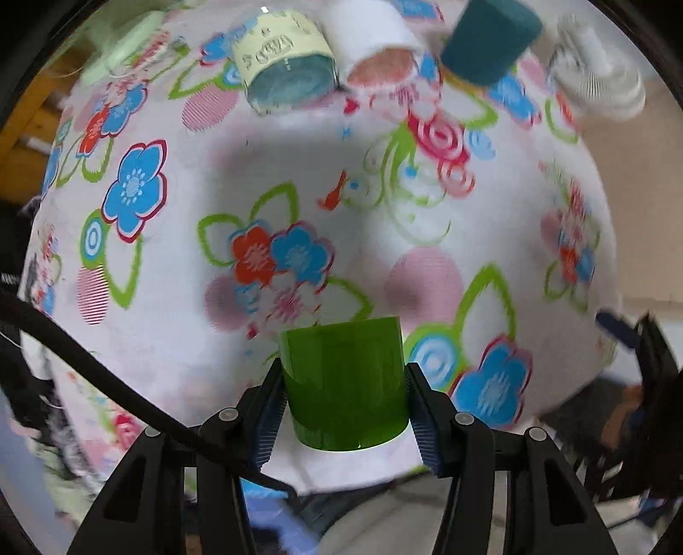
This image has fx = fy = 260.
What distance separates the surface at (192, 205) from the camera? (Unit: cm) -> ~16.0 cm
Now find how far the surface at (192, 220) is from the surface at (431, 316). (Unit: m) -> ~0.183 m
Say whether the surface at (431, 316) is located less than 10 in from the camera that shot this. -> Yes
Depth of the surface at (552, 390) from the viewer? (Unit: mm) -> ~181 mm
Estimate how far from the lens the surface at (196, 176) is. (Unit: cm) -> ~15.9 cm
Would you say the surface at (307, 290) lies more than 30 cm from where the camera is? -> No
